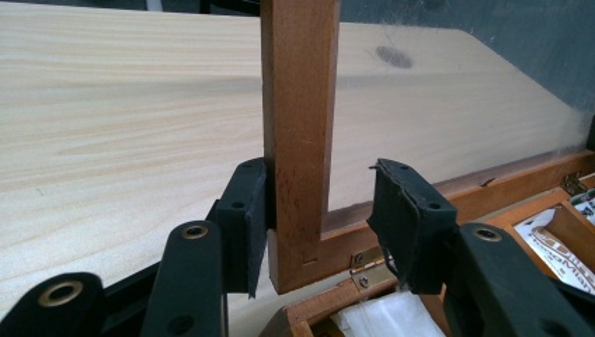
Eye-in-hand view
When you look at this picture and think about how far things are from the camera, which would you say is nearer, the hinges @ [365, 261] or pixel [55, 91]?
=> The closer one is the hinges @ [365, 261].
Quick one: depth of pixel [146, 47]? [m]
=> 0.260 meters or so.
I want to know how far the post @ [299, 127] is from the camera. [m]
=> I'd estimate 0.082 meters.
